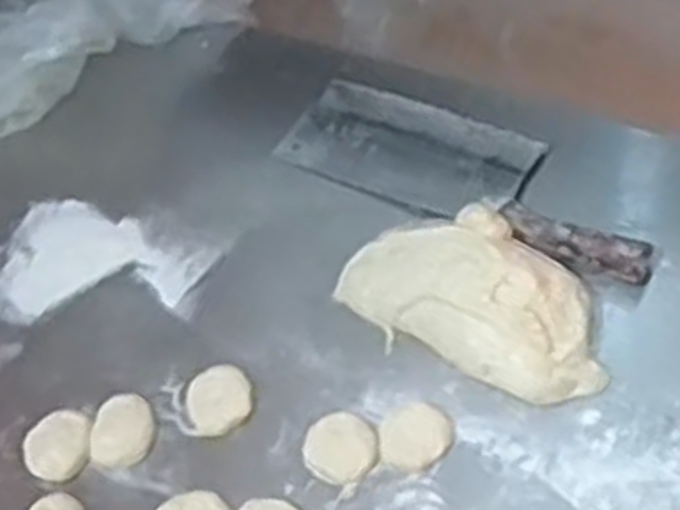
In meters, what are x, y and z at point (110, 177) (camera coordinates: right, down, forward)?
(-0.192, -0.064, 0.947)

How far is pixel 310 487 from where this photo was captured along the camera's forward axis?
68.9 cm

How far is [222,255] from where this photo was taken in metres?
0.820

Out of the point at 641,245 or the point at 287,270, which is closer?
the point at 641,245

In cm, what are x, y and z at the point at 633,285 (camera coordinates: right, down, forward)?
(19.6, 2.1, 72.6)

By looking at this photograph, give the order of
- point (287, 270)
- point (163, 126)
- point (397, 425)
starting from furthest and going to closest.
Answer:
point (163, 126) → point (287, 270) → point (397, 425)

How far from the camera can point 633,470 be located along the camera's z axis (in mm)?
658

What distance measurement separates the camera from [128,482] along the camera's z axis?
71.5 centimetres

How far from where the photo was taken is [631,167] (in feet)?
2.635

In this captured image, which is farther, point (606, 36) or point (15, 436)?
point (606, 36)

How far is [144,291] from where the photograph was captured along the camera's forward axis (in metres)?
0.802

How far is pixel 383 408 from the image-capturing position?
2.330 ft

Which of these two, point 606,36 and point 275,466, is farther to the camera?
point 606,36

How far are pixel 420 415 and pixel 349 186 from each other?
0.697 feet

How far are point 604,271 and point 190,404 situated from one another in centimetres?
29.1

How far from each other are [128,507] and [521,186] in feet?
1.158

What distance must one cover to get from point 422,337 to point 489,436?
0.080m

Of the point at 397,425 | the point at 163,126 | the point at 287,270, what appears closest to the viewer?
the point at 397,425

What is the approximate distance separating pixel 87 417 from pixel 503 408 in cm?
27.7

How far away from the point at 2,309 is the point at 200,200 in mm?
166

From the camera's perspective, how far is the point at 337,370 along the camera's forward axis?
736mm

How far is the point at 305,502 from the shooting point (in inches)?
26.96

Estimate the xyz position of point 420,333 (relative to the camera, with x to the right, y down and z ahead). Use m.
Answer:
(0.054, 0.052, 0.724)
